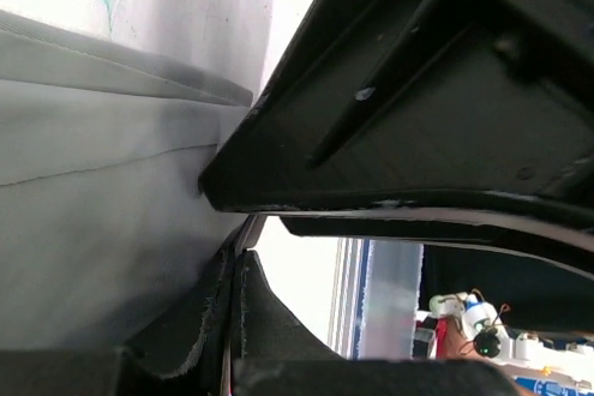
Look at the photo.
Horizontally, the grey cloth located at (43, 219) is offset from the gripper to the left.
